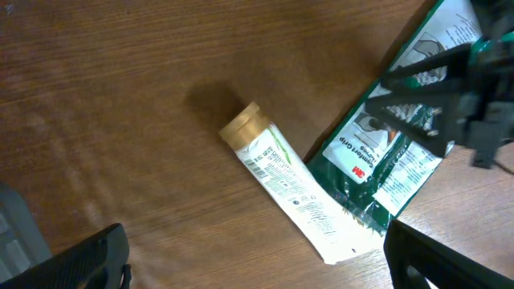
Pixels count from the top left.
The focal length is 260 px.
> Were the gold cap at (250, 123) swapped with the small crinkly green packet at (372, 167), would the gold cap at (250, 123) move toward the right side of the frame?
yes
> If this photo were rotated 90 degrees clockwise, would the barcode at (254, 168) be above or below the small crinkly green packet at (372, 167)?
above
